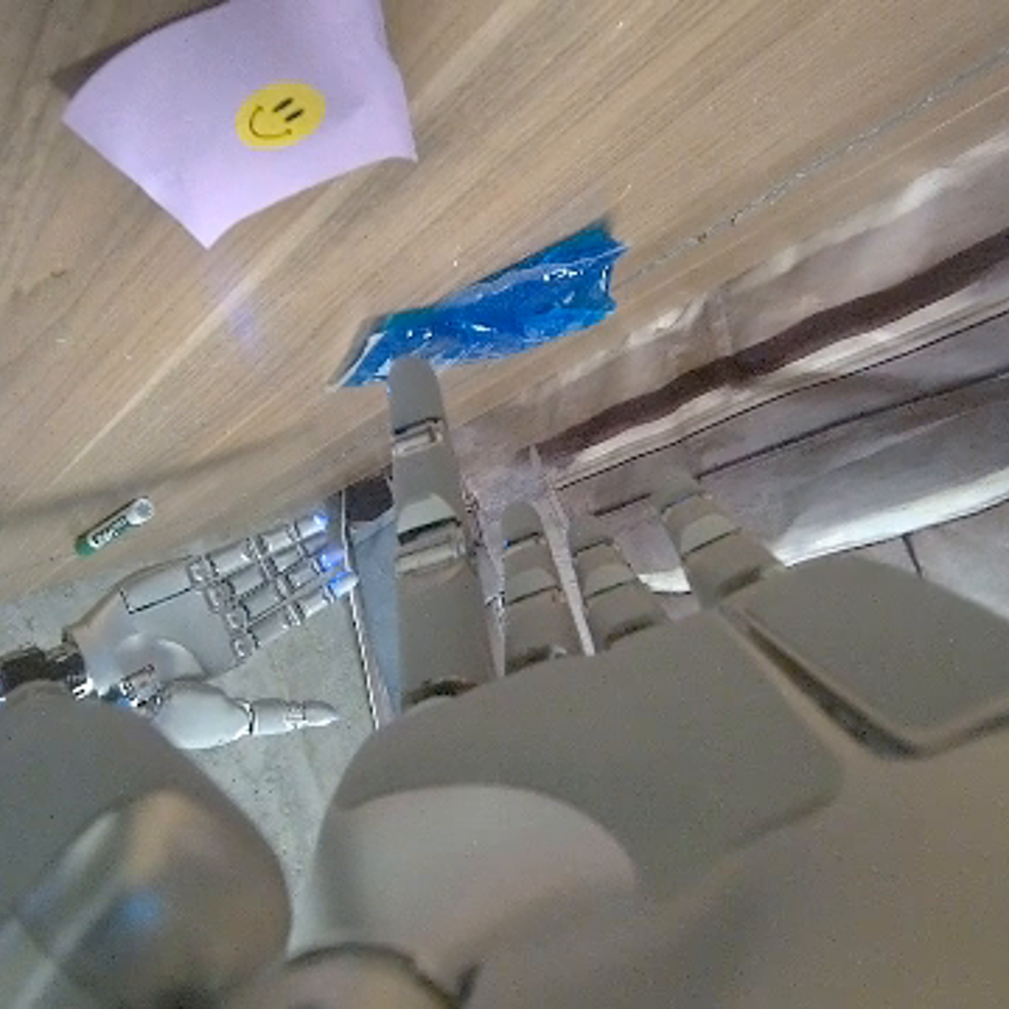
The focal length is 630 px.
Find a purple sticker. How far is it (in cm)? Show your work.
Pixel: (245, 113)
Endpoints: (115, 166), (385, 51)
Apparent span = √((385 - 115)² + (166 - 51)²) = 293 px
Actual span ≈ 7.4 cm
Distance = focal length · actual span / apparent span = 630 · 7.4 / 293 = 15.9 cm
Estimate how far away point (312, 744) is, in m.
1.130
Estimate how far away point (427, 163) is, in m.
0.227
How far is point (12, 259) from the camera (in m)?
0.186
